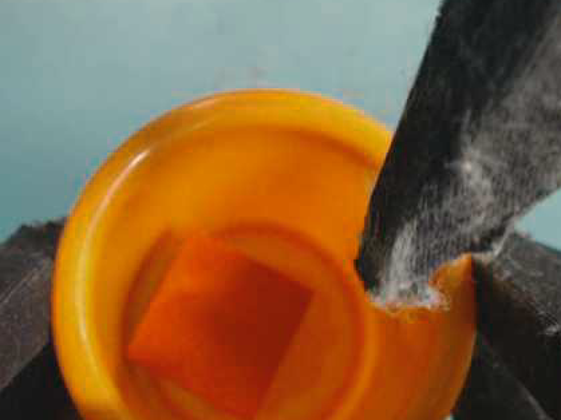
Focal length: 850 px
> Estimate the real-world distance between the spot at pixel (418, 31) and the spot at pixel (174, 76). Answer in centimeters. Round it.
Somewhere around 7 cm.
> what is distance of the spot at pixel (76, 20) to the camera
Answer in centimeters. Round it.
The spot at pixel (76, 20) sits about 23 cm away.
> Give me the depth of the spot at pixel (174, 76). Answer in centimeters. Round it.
It's 23 cm away.
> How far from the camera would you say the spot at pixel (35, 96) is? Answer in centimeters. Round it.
It's about 22 cm away.
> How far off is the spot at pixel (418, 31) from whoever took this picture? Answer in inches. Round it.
Estimated at 9 in.
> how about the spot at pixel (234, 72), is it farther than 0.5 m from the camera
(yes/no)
No.
